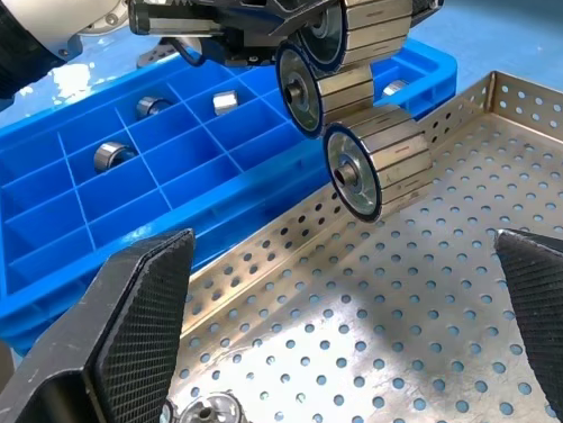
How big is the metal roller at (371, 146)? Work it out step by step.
Actual size ≈ 3.5 cm
Endpoints: (355, 114), (402, 207)
Size in pixels = √((402 − 355)² + (207 − 114)²) = 104 px
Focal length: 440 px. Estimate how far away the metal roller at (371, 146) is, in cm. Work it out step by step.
Depth = focal length × actual size / size in pixels = 440 × 3.5 / 104 = 14.8 cm
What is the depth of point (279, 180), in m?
0.282
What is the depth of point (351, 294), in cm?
27.4
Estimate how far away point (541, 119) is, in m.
0.336
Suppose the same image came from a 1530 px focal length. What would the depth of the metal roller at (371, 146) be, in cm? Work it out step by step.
Depth = focal length × actual size / size in pixels = 1530 × 3.5 / 104 = 51.5 cm
